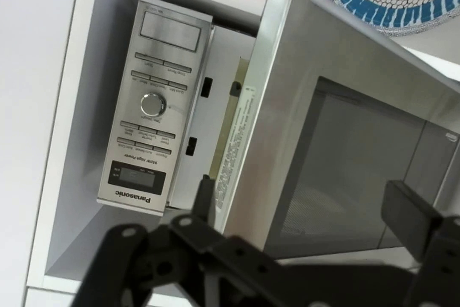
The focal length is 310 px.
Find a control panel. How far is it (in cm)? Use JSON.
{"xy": [152, 106], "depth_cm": 36.7}
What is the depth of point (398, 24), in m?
0.744
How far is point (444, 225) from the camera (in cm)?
11.4
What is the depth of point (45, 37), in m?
0.339
